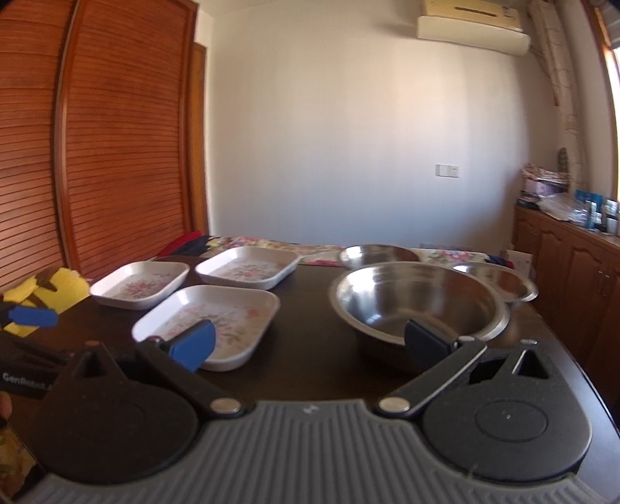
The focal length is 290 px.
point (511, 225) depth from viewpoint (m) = 1.88
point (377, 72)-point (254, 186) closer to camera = point (377, 72)
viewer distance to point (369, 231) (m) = 2.19
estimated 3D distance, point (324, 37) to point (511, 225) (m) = 2.13
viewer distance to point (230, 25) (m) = 1.91
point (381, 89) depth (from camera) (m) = 1.86
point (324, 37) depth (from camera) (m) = 1.81
